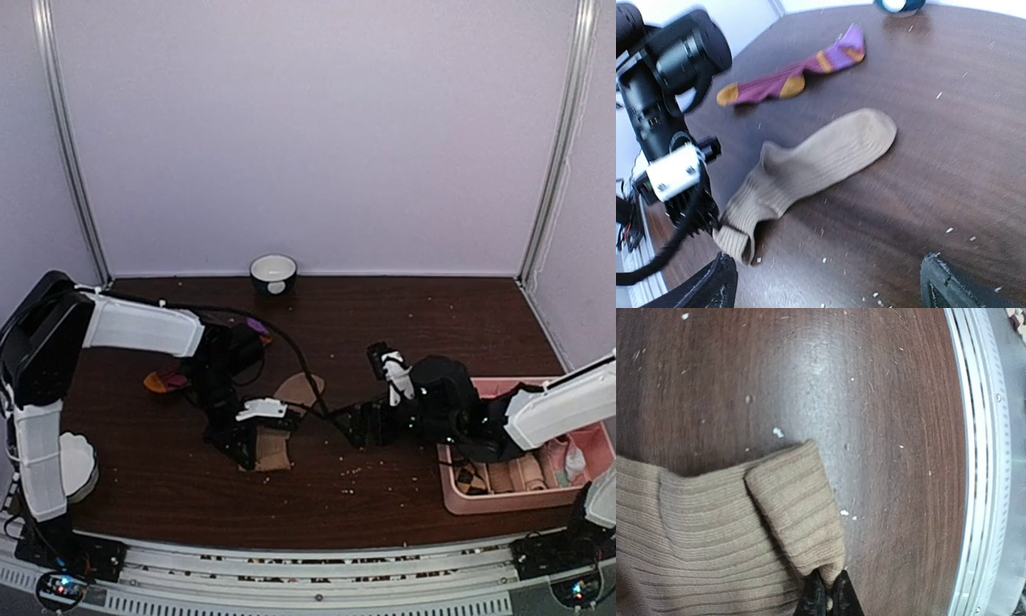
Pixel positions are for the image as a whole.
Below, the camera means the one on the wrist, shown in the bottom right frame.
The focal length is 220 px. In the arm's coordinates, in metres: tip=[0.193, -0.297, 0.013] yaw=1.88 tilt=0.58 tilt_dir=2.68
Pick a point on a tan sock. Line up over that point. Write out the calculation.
Tan sock: at (700, 545)
Where the gripper would land: (820, 571)
Error right in the picture ≈ -0.056 m
Error up in the picture ≈ 0.021 m
Picture right, in the arm's axes = (cos(yaw), sin(yaw)) = (cos(1.88), sin(1.88)) = (-0.304, 0.953)
Picture up, in the arm's axes = (-sin(yaw), cos(yaw)) = (-0.953, -0.304)
Move = error right × picture right + error up × picture up = -0.056 × (-0.304, 0.953) + 0.021 × (-0.953, -0.304) = (-0.003, -0.060) m
New position = tip + move = (0.193, -0.297) + (-0.003, -0.060) = (0.190, -0.357) m
Length of the move = √((-0.003)² + (-0.060)²) = 0.060 m
Lined up to begin with (within 0.02 m)? 0.060 ≥ 0.02, so no
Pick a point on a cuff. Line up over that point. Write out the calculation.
Cuff: at (799, 513)
Where the gripper would land: (820, 571)
Error right in the picture ≈ -0.014 m
Error up in the picture ≈ 0.035 m
Picture right, in the arm's axes = (cos(yaw), sin(yaw)) = (cos(1.88), sin(1.88)) = (-0.304, 0.953)
Picture up, in the arm's axes = (-sin(yaw), cos(yaw)) = (-0.953, -0.304)
Move = error right × picture right + error up × picture up = -0.014 × (-0.304, 0.953) + 0.035 × (-0.953, -0.304) = (-0.029, -0.024) m
New position = tip + move = (0.193, -0.297) + (-0.029, -0.024) = (0.164, -0.321) m
Length of the move = √((-0.029)² + (-0.024)²) = 0.038 m
Lined up to begin with (within 0.02 m)? 0.038 ≥ 0.02, so no
